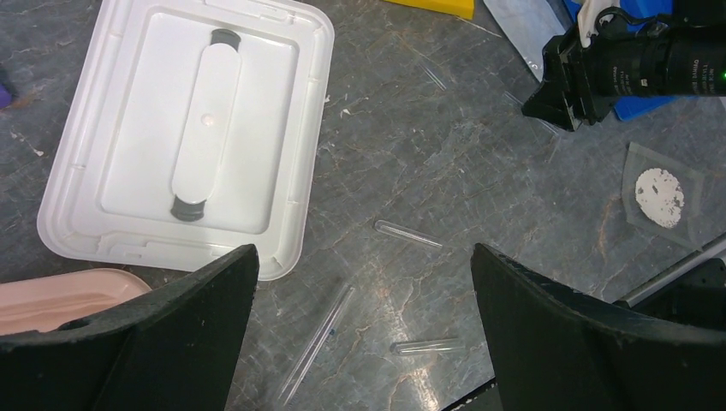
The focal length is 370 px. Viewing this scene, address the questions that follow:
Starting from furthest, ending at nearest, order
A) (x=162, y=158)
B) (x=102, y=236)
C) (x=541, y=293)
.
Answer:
(x=162, y=158) > (x=102, y=236) > (x=541, y=293)

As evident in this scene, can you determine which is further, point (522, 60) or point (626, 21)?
point (522, 60)

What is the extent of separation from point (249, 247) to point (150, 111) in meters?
0.289

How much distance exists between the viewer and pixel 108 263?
32.2 cm

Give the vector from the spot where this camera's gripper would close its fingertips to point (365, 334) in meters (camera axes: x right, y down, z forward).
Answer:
(-0.002, 0.110, 0.223)

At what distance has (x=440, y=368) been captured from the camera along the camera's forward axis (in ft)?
1.267

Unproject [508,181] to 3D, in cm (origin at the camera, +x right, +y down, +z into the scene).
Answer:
(16.8, -3.1, 44.6)

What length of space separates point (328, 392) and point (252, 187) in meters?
0.212

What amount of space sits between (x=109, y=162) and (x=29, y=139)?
6.7cm

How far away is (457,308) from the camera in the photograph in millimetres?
402

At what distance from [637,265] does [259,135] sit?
49.3cm

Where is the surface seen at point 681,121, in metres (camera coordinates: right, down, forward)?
(0.463, -0.127, 0.543)

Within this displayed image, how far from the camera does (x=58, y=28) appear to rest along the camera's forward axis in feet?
1.135

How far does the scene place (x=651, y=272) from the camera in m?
0.480

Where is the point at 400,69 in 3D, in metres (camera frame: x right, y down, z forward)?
(0.037, -0.161, 0.433)

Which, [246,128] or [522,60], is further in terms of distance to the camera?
[522,60]

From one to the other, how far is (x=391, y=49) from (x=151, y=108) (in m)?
0.265

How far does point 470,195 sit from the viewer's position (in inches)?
16.91

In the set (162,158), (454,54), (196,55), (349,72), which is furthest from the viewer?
(454,54)

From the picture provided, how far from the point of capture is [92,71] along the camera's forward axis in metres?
0.340

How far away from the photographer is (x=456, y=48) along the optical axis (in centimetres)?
45.9

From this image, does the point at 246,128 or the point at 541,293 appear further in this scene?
the point at 246,128

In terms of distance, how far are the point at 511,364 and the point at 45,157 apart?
0.405 metres

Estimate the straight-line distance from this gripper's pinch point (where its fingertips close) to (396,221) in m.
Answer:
0.254

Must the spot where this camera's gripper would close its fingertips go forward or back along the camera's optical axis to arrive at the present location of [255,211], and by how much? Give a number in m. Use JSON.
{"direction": "forward", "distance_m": 0.211}

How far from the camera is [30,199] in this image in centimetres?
31.8

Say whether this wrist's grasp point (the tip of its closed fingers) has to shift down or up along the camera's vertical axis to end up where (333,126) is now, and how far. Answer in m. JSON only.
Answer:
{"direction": "up", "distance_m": 0.105}
